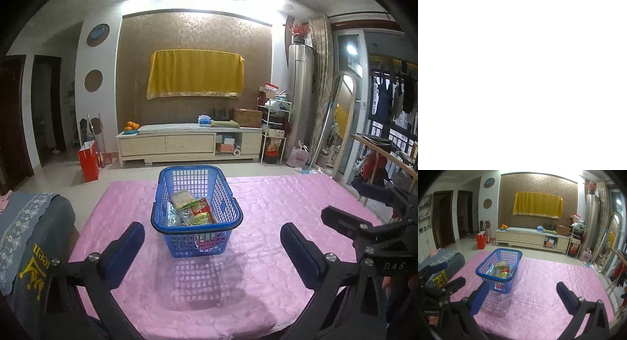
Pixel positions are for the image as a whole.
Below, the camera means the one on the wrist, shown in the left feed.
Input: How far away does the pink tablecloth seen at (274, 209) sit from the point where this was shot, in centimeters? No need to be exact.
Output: Looks like 51 centimeters.
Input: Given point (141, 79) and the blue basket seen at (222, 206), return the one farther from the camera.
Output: Probably point (141, 79).
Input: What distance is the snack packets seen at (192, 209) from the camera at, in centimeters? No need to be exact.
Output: 41 centimeters.
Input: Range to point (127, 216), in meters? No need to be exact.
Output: 0.44 meters, roughly.
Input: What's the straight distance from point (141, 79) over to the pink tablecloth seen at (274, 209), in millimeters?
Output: My estimate is 1934 millimeters.
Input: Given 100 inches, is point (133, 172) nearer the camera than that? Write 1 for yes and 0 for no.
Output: 1
